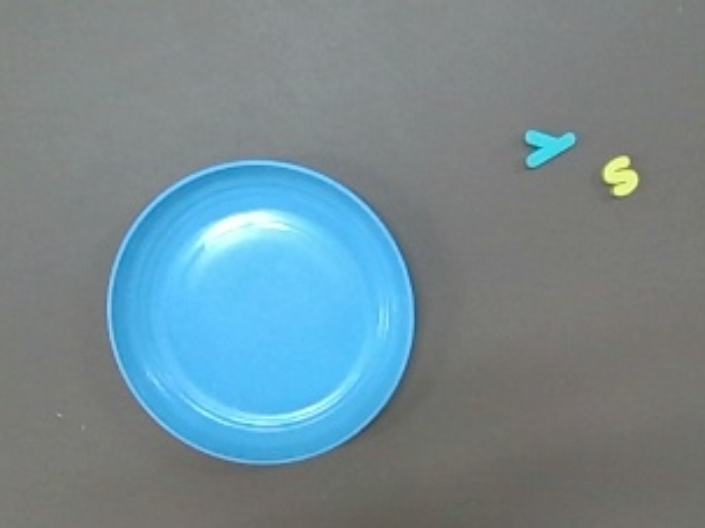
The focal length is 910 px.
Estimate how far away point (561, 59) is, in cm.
57.7
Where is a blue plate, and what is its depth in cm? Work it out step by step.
Pixel: (259, 294)
Opposite edges: (152, 203), (369, 420)
Size in pixels = √((369 - 152)² + (420 - 203)²) = 307 px
Actual size ≈ 19.8 cm
Depth = focal length · actual size / size in pixels = 910 · 19.8 / 307 = 58.7 cm
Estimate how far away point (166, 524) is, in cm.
63.7
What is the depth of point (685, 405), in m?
0.629
